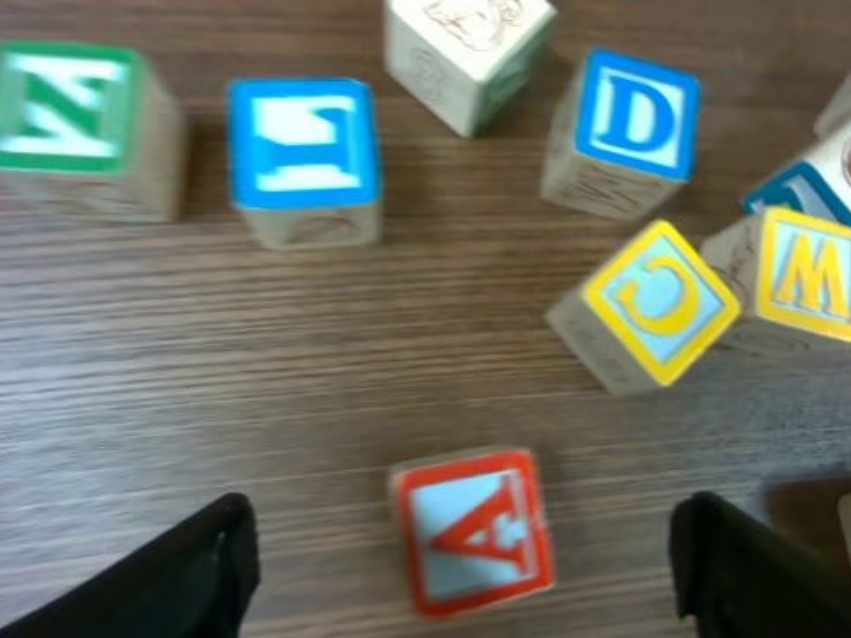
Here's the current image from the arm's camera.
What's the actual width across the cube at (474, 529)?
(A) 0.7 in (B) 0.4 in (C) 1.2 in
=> C
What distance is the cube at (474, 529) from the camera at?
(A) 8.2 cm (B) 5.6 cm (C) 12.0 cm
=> C
